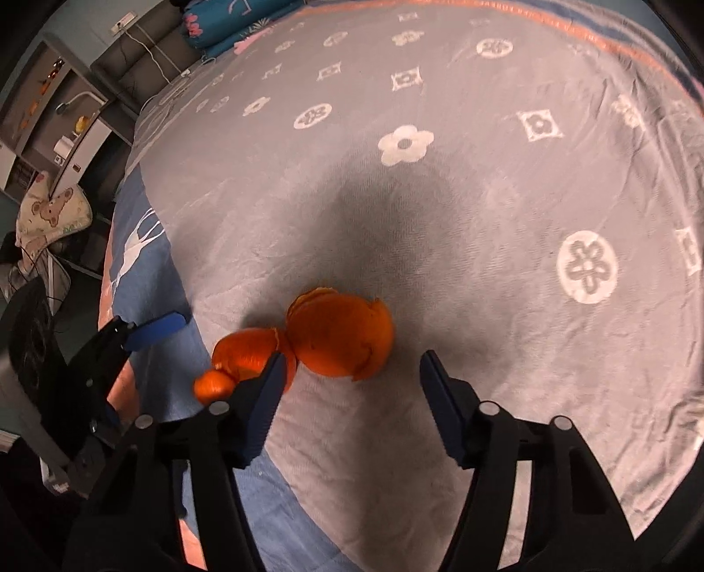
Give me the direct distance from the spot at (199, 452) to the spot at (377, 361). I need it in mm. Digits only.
94
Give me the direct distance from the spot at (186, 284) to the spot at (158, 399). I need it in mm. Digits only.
118
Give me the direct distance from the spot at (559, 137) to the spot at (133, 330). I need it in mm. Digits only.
367
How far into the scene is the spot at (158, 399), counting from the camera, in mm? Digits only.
190
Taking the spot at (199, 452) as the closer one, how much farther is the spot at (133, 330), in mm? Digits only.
104
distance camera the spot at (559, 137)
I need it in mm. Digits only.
142
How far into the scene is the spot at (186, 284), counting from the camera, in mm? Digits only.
228
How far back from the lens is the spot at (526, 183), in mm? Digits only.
147
